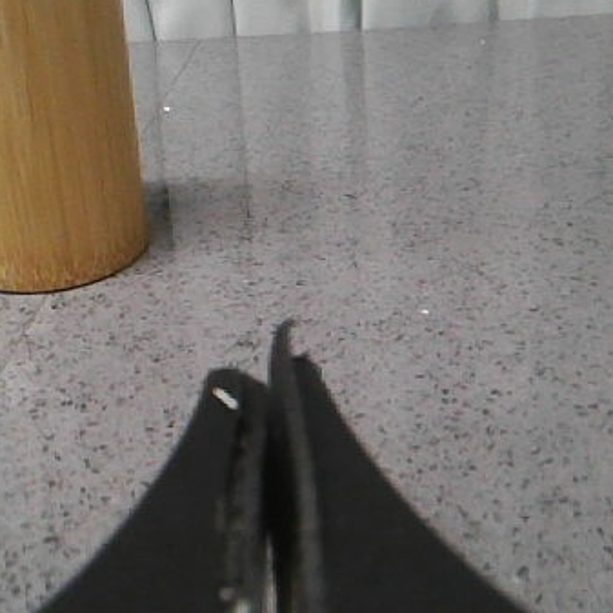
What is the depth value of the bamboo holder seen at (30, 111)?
33.3 centimeters

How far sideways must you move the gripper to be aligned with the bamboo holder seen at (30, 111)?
Left: 8.5 centimeters

